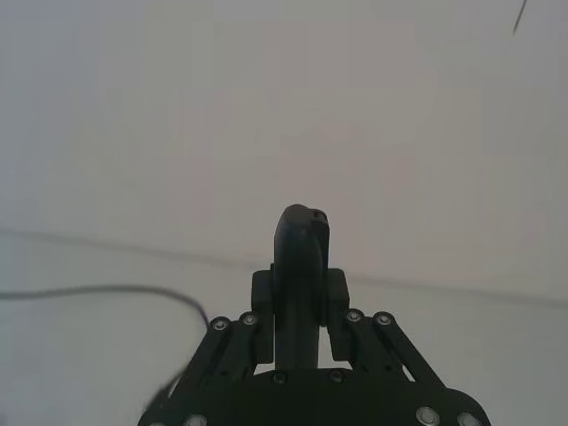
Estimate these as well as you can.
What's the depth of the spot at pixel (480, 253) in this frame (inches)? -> 21.1
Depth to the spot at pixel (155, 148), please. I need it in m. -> 0.581
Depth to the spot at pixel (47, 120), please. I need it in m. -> 0.603
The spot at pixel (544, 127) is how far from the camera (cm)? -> 46.1
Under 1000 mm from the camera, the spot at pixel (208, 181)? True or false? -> true
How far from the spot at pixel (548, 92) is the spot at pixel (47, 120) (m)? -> 0.656
